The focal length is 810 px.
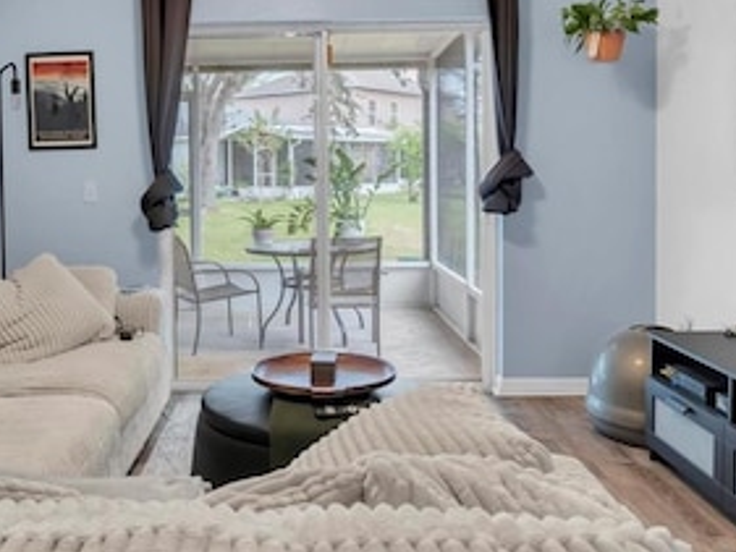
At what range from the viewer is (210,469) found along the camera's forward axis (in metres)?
2.63

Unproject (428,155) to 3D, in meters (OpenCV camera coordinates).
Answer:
(0.39, -0.83, 5.57)

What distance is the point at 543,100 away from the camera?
14.7ft

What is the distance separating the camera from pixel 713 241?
13.6 ft

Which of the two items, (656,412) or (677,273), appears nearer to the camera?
(656,412)

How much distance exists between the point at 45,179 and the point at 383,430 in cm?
352

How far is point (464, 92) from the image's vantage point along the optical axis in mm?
5087

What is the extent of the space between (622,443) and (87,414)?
246cm

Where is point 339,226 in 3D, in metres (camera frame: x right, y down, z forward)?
(-0.19, -0.31, 4.86)

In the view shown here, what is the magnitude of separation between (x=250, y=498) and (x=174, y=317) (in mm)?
3710

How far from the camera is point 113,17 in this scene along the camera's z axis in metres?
4.21

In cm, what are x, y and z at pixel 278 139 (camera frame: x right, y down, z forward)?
(-54, -82, 475)

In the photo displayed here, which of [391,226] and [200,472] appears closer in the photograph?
[200,472]

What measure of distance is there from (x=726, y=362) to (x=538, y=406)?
1384 millimetres

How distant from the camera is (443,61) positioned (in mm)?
5355

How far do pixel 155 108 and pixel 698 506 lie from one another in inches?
121

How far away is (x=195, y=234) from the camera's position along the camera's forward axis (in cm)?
484

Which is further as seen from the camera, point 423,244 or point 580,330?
point 423,244

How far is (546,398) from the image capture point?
15.3 ft

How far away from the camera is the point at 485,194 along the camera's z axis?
4482mm

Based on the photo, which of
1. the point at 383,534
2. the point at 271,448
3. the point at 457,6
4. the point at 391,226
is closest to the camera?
the point at 383,534

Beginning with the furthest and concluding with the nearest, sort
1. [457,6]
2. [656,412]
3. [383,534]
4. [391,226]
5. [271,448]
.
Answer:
1. [391,226]
2. [457,6]
3. [656,412]
4. [271,448]
5. [383,534]

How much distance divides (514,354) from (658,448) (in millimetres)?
1112
